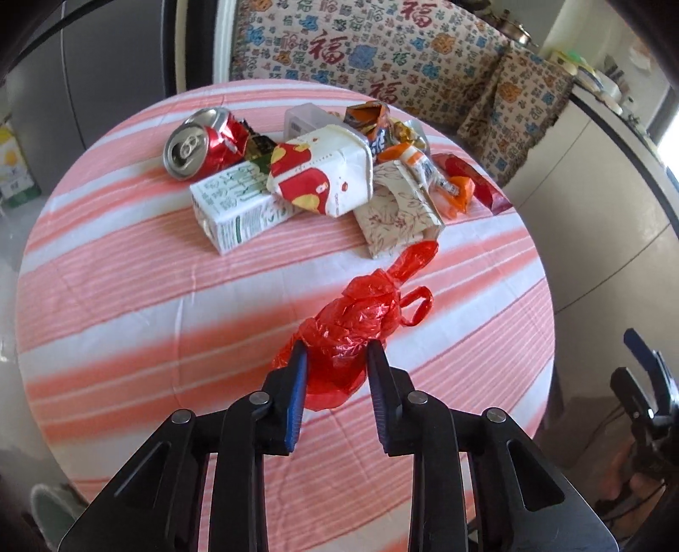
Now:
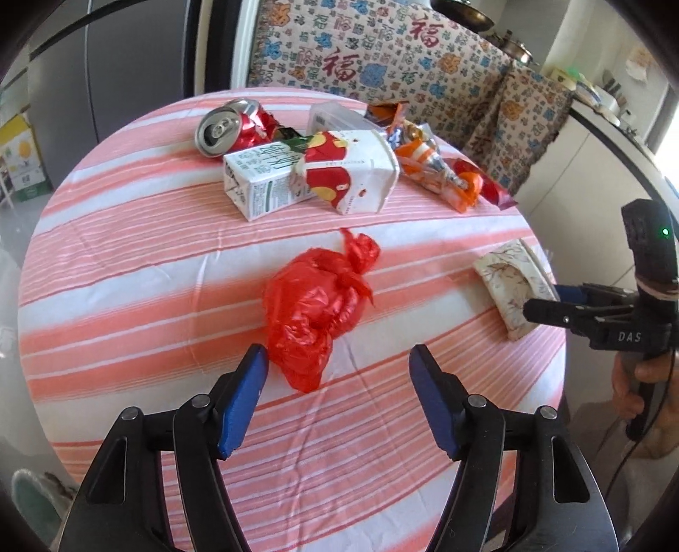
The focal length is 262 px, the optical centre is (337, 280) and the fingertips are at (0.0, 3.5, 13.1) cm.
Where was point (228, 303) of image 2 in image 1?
[207, 348]
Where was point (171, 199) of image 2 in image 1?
[145, 232]
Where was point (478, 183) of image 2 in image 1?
[469, 188]
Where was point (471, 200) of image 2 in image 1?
[462, 207]
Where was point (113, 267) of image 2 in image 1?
[96, 313]
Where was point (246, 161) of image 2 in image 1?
[212, 192]
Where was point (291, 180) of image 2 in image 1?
[261, 209]
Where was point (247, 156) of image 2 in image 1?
[213, 185]
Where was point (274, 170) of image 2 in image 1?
[240, 203]
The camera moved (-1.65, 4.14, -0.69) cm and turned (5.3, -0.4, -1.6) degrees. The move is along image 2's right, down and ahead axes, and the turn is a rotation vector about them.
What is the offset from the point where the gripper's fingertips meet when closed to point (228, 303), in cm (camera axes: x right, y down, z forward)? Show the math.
Same point in image 1: (207, 348)
Lens distortion: too large to triangulate
Estimated depth ≈ 15.2 cm
Right of the camera ≈ -6.7 cm
Down from the camera ≈ 1.4 cm
Offset = (right, down, depth) − fingertips = (-6.7, 1.4, 15.2) − (0.0, 3.5, 13.1) = (-6.7, -2.1, 2.1) cm
Between the fingers? no
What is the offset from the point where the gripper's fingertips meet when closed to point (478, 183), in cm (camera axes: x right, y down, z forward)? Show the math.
Same point in image 1: (469, 188)
Lens distortion: too large to triangulate
Estimated depth ≈ 25.3 cm
Right of the camera ≈ 16.1 cm
Down from the camera ≈ -11.1 cm
Offset = (right, down, depth) − fingertips = (16.1, -11.1, 25.3) − (0.0, 3.5, 13.1) = (16.1, -14.6, 12.2) cm
Between the fingers? no
